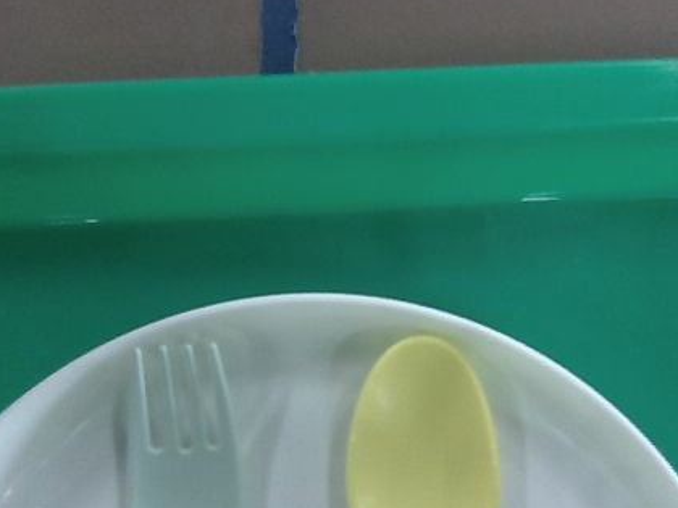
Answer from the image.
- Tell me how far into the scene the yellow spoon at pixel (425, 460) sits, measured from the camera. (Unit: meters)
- It's 0.158 m away.
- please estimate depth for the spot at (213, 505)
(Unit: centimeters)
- Close to 16.5 cm.
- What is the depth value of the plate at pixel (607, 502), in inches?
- Approximately 6.4 in.
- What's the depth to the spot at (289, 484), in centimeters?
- That's 16.7 cm.
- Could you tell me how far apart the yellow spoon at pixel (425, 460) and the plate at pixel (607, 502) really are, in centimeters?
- Around 4.2 cm.
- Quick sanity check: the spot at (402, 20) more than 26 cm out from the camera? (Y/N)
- N.
